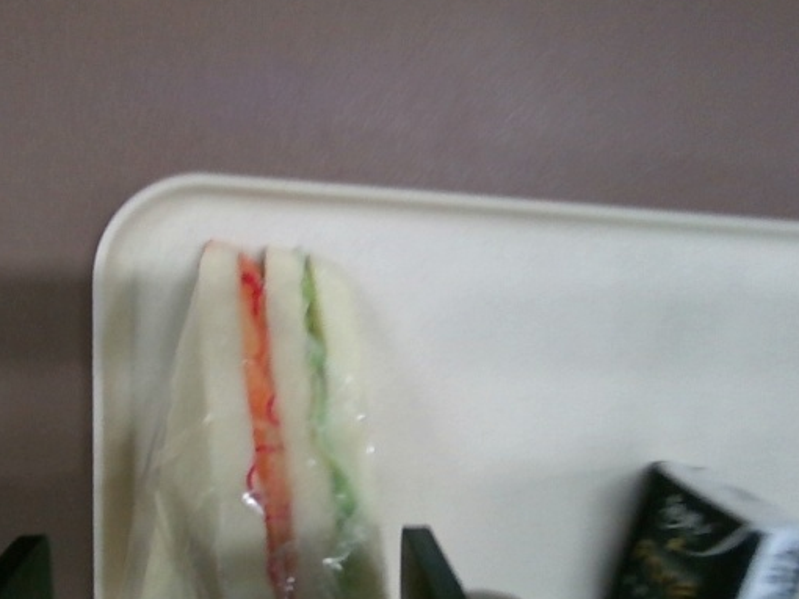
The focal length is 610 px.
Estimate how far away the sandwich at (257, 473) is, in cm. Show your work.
True size ~ 6.2 cm
Endpoints: (151, 473), (367, 473)
Size in the image = 367 - 151 = 216 px
Depth = focal length * true size / size in the image = 610 * 6.2 / 216 = 17.5 cm
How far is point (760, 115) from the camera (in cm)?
21.7
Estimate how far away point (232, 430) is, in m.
0.16
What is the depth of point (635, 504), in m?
0.24
